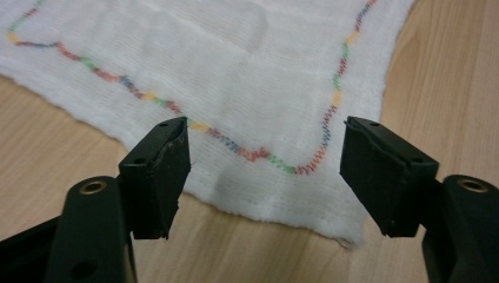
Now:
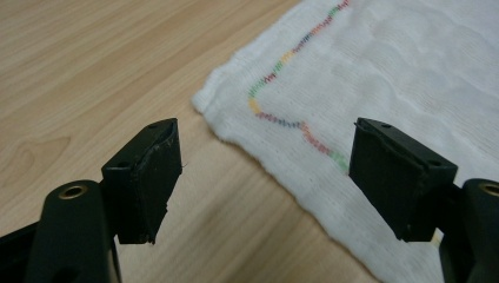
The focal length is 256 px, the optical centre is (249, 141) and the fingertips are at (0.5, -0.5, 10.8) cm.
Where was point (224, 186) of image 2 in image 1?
out of view
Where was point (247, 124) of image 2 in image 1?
[7, 54]
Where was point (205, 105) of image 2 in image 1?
out of view
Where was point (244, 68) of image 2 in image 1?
[5, 9]
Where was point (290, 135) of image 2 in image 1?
[45, 53]
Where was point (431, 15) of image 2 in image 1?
out of view
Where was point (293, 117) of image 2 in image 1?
[50, 39]
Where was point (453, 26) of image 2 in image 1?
out of view
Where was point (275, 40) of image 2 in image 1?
out of view
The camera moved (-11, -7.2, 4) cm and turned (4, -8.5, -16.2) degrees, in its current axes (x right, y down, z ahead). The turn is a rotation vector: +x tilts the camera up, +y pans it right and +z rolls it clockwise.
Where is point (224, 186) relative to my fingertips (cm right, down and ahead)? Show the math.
In image 1: out of view, so can't triangulate
Depth ≈ 13.1 cm
Right of the camera = (x - centre x) × depth / focal length = (224 - 249) × 13.1 / 256 = -1.3 cm
Down from the camera = (y - centre y) × depth / focal length = (186 - 141) × 13.1 / 256 = 2.3 cm
From the fingertips = (right, down, depth) - fingertips = (-1.3, 2.3, 13.1) - (0.5, -0.5, 10.8) = (-1.8, 2.8, 2.3) cm
Would closing now pinch that exact spot? no
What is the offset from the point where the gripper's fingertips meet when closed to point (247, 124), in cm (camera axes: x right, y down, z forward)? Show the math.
In image 1: (7, 54)
Lens distortion: small
Without the rotation = (7, 54) rotated by (-4, 8.5, 16.2) degrees = (101, 31)
Parallax in x = 101 - 247 = -146 px
Pixels from centre = 101 - 249 = -148 px
Depth = (focal length × move right - pixels from centre × move ahead) / parallax = (256 × (-11) - (-148) × 4) / (-146) = (-2816 - (-592)) / (-146) = -2224 / (-146) = 15.2 cm
Right of the camera = (x - centre x) × depth / focal length = (247 - 249) × 15.2 / 256 = -0.1 cm
Down from the camera = (y - centre y) × depth / focal length = (124 - 141) × 15.2 / 256 = -1.0 cm
From the fingertips = (right, down, depth) - fingertips = (-0.1, -1.0, 15.2) - (0.5, -0.5, 10.8) = (-0.6, -0.5, 4.4) cm
Would closing now pinch that exact spot? no
